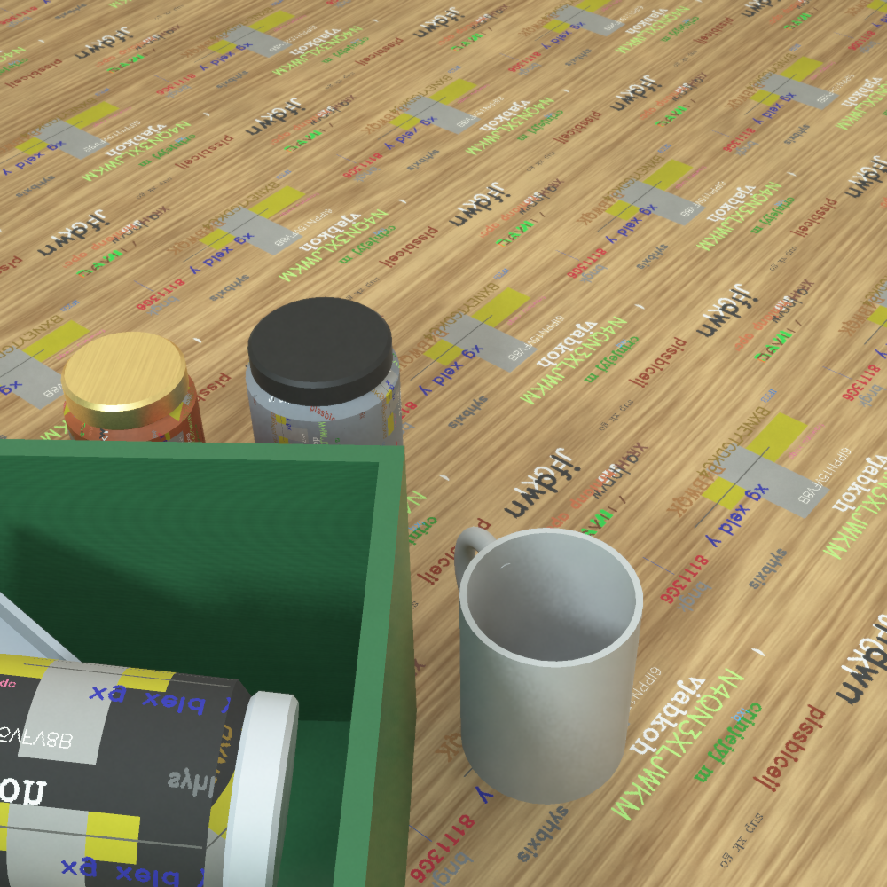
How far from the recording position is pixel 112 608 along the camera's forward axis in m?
0.595

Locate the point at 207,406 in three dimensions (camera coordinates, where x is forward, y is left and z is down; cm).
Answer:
(81.2, 13.8, -2.2)

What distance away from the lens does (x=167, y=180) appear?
99.3 cm

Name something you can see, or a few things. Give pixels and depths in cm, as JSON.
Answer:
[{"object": "mug", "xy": [553, 617], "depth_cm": 63.9}]

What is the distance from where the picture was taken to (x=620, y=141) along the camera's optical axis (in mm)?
1023

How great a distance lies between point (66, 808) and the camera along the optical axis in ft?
1.326

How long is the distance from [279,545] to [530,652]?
15.3 cm

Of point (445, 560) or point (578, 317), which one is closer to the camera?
point (445, 560)

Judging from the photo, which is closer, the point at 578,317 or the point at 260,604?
the point at 260,604

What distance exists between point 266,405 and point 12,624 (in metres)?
0.184

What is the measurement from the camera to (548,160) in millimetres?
1005

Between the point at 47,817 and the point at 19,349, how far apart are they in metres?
0.501

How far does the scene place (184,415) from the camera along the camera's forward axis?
64.1 centimetres

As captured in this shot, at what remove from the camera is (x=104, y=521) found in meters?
0.559

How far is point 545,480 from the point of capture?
2.504 feet

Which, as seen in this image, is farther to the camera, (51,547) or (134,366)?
(134,366)

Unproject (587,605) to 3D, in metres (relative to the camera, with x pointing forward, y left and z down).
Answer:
(0.624, -0.065, 0.073)

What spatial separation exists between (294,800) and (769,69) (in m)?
0.739
